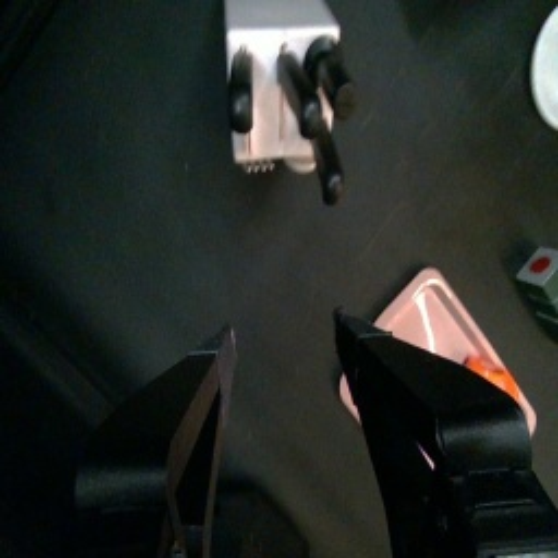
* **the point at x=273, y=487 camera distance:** 39.3 centimetres
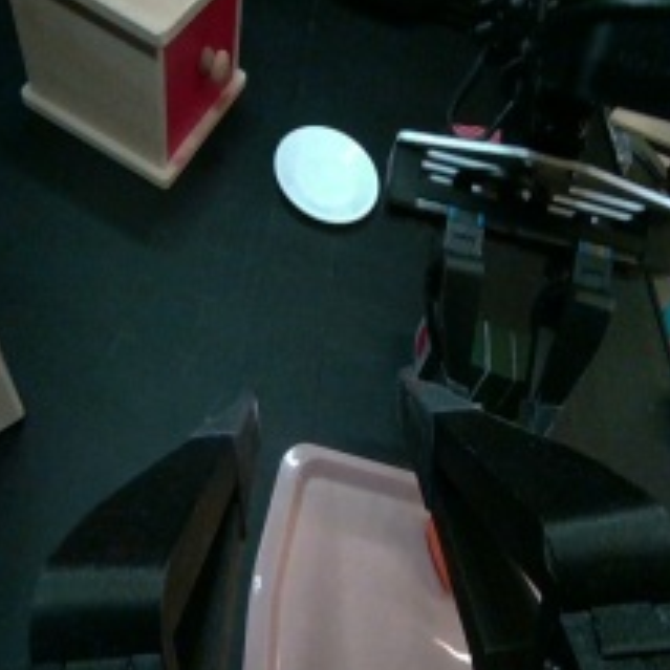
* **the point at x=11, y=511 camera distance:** 28.8 centimetres
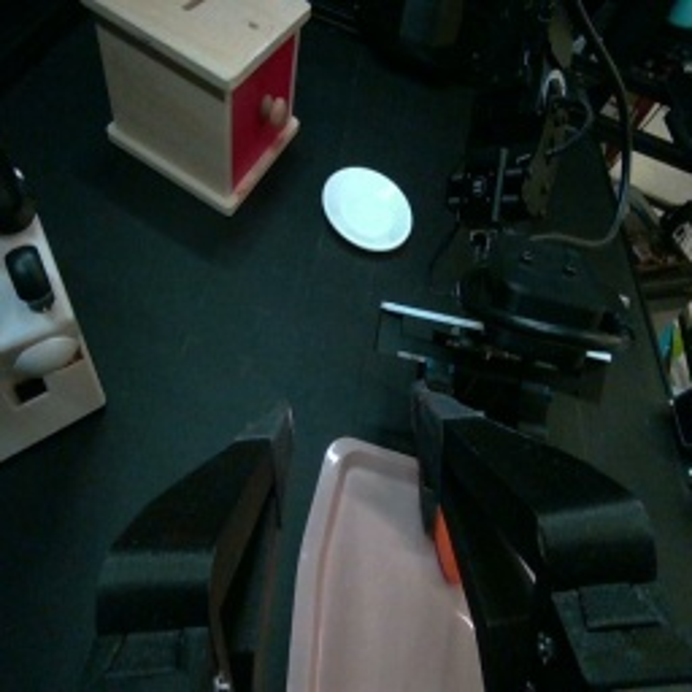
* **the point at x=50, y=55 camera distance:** 47.4 centimetres
